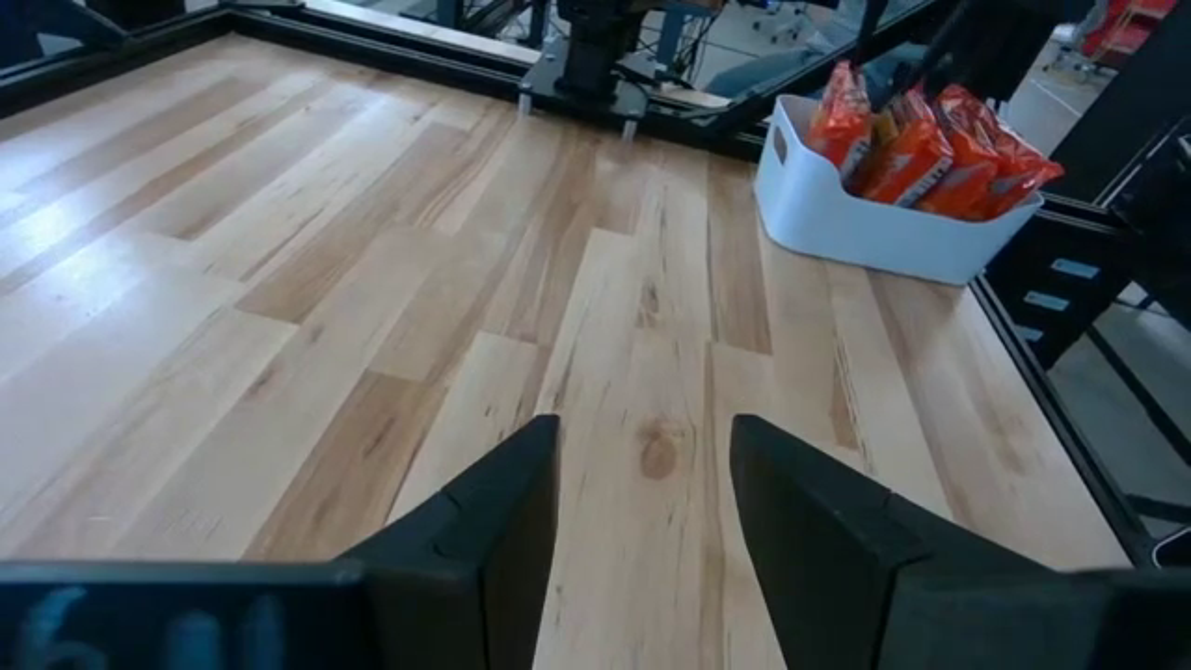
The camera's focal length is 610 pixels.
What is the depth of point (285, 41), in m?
0.610
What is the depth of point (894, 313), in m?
0.446
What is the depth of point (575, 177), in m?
0.513
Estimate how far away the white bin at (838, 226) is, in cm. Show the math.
Actual size ≈ 19.8 cm
Edges: (761, 157), (993, 255)
Size in the image = √((993 - 761)² + (255 - 157)²) = 252 px
Depth = focal length × actual size / size in the image = 610 × 19.8 / 252 = 47.9 cm
